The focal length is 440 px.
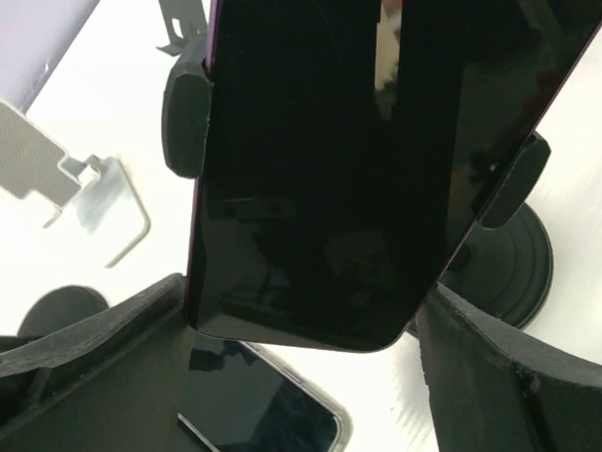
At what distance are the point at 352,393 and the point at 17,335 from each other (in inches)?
13.10

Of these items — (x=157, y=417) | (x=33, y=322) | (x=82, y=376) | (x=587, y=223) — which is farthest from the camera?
(x=33, y=322)

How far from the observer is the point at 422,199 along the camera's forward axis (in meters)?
0.097

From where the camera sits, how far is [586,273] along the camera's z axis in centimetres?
25.2

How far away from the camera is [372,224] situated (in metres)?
0.102

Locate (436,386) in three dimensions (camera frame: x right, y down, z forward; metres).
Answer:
(0.037, 0.044, 0.117)

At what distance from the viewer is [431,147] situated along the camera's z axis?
89 mm

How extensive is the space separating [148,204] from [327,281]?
0.346 m

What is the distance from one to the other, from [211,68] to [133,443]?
8.4 cm

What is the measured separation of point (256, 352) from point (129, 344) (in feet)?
0.752

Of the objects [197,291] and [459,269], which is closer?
[197,291]

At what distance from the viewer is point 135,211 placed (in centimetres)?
41.7

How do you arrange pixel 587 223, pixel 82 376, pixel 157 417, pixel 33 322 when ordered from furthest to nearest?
pixel 33 322 > pixel 587 223 > pixel 157 417 > pixel 82 376

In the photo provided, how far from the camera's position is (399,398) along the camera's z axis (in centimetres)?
27.4

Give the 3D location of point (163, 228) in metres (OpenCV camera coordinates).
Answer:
(-0.126, 0.002, 0.404)

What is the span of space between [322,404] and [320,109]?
0.245m

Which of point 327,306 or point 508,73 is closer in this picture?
point 508,73

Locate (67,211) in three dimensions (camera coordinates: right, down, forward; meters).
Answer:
(-0.247, -0.015, 0.468)

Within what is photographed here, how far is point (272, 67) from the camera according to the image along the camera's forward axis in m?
0.080

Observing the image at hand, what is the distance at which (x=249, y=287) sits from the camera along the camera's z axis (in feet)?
0.376

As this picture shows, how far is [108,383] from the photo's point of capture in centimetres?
8.9

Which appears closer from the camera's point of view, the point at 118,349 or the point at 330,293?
the point at 118,349
